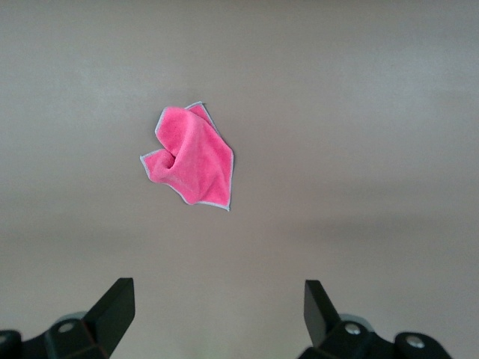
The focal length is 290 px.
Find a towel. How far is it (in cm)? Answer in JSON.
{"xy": [193, 164], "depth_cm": 54.3}
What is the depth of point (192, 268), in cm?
62.1
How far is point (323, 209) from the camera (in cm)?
59.6
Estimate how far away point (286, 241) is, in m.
0.61
